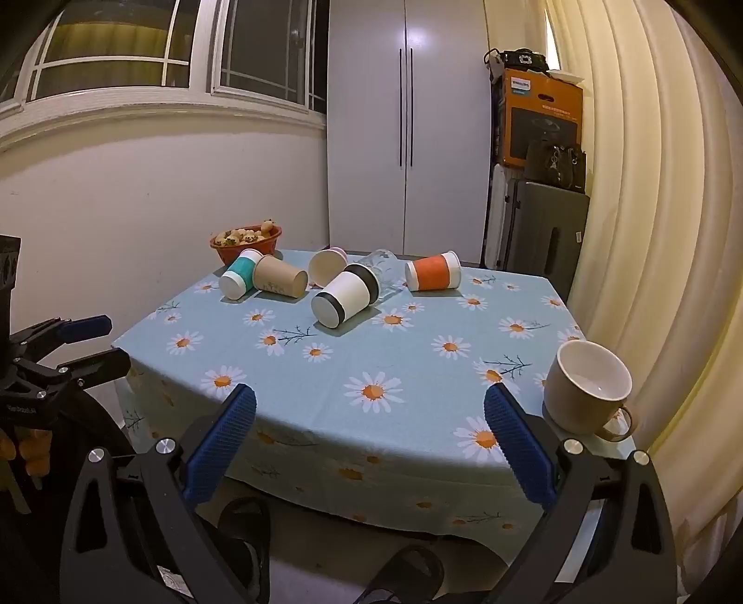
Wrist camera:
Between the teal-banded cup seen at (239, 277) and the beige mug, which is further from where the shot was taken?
The teal-banded cup
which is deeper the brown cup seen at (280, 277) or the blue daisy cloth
The brown cup
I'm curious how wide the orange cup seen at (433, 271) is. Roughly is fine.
6 cm
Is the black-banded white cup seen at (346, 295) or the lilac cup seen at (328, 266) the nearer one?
The black-banded white cup
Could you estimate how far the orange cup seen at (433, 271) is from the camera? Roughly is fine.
50 cm
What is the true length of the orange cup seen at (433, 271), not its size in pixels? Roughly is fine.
10 cm
